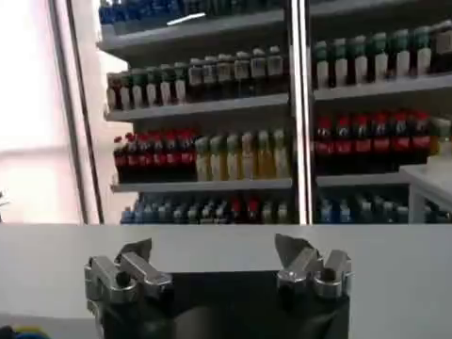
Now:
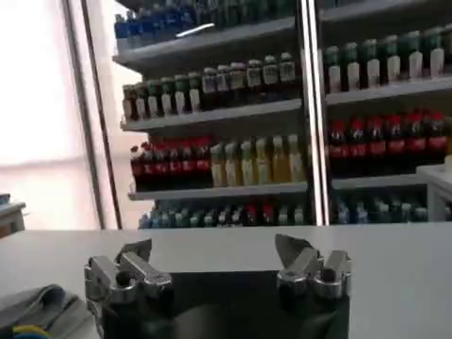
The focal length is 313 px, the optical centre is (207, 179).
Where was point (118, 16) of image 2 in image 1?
[103, 1]
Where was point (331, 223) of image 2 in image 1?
[316, 221]
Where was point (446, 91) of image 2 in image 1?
[431, 91]
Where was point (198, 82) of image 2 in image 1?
[184, 73]
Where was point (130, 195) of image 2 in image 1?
[112, 187]
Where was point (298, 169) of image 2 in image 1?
[283, 164]
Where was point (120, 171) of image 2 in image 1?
[102, 162]
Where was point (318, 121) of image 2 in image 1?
[305, 117]
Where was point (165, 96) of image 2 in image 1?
[150, 86]
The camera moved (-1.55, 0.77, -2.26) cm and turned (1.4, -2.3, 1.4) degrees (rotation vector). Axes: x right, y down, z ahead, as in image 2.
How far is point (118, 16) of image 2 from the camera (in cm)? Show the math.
Same point in image 1: (103, 1)
Lens distortion: small
Without the rotation = (103, 1) rotated by (-1.4, 2.3, -1.4) degrees = (114, 15)
Disparity in x = 114 - 118 = -4 px, too small to triangulate
Estimated depth ≈ 156.7 cm
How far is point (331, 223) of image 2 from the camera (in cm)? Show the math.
Same point in image 1: (316, 221)
Lens distortion: small
Without the rotation = (316, 221) rotated by (-1.4, 2.3, -1.4) degrees = (332, 227)
Disparity in y = 227 - 223 = 4 px, too small to triangulate
Estimated depth ≈ 131.5 cm
